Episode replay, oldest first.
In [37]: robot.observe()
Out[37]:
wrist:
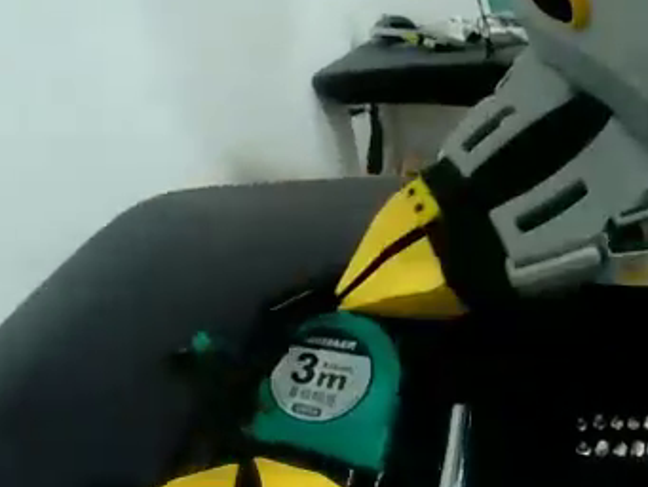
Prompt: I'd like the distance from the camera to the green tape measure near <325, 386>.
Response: approximately 125 mm

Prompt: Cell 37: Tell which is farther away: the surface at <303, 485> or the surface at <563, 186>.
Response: the surface at <563, 186>

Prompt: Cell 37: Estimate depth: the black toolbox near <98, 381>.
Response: approximately 172 mm

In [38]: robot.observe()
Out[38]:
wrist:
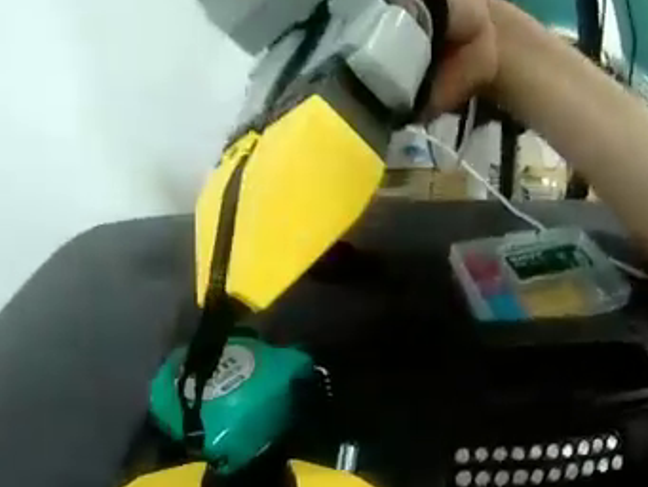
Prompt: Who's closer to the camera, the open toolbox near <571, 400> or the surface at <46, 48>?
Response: the open toolbox near <571, 400>

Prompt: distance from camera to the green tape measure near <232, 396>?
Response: approximately 123 mm

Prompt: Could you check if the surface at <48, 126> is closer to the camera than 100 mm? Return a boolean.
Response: false

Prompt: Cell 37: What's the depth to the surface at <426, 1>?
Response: approximately 1516 mm

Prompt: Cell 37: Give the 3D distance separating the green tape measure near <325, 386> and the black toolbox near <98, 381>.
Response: approximately 126 mm

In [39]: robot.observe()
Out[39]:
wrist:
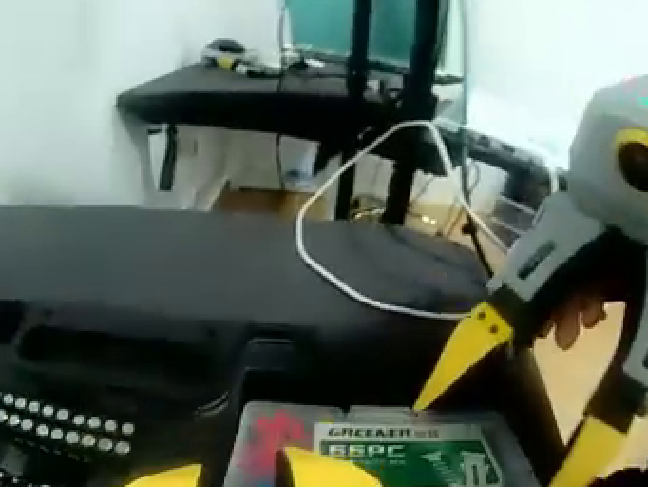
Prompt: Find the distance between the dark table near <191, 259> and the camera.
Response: approximately 280 mm

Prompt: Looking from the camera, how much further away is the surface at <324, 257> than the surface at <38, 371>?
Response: approximately 165 mm

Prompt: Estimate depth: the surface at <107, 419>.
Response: approximately 138 mm

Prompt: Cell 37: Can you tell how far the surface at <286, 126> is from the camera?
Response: approximately 801 mm

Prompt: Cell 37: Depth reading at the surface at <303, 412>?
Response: approximately 120 mm

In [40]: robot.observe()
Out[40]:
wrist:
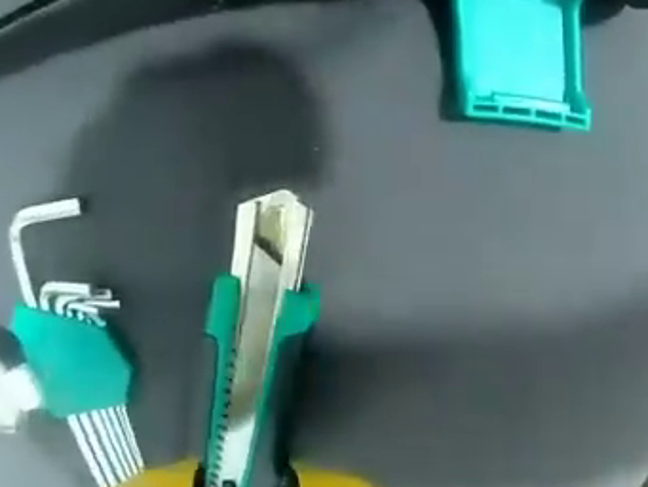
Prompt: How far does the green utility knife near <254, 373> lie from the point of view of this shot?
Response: approximately 115 mm

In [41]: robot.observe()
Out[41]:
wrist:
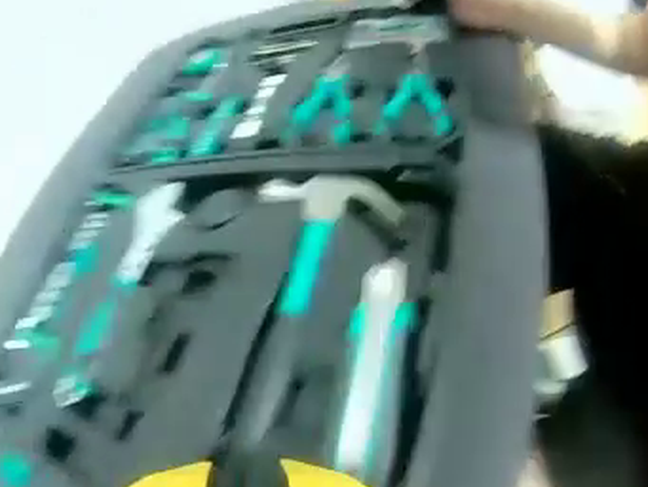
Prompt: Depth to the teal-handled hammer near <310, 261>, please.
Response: approximately 247 mm

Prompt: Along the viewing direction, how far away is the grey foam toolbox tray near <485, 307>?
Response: approximately 209 mm

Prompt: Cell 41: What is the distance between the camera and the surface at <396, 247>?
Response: approximately 236 mm

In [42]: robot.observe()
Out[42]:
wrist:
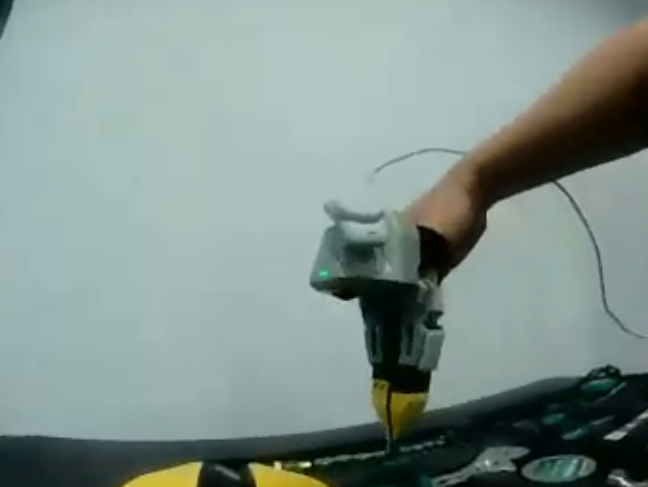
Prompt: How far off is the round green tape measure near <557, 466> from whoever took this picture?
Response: approximately 205 mm

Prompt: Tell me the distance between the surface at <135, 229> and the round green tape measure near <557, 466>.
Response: approximately 647 mm

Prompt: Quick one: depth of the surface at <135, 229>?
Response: approximately 614 mm

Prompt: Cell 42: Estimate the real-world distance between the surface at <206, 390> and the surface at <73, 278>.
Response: approximately 290 mm

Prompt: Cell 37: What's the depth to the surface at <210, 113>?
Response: approximately 564 mm

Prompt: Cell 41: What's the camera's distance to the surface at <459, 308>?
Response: approximately 206 mm

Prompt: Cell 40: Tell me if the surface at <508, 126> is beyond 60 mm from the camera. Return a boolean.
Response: true

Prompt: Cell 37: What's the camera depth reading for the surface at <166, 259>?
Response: approximately 271 mm

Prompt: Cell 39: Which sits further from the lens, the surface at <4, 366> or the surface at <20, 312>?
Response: the surface at <20, 312>

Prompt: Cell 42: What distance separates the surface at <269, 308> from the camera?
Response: approximately 635 mm

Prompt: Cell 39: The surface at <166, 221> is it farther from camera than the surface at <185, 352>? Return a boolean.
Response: true

